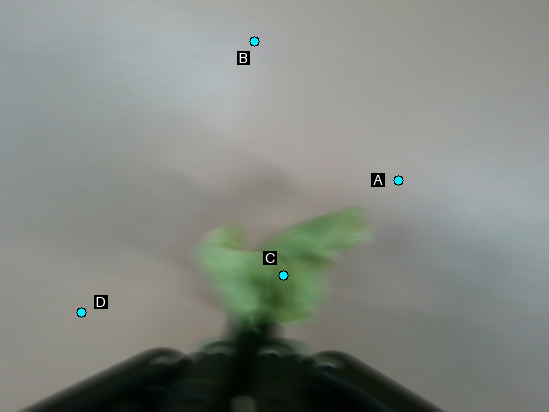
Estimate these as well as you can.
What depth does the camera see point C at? The depth is 12.9 centimetres.
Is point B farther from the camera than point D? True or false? false
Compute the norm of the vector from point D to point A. Straight line: 23.5 centimetres.
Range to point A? Depth: 20.4 centimetres.
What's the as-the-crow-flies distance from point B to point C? Roughly 14.1 centimetres in a straight line.
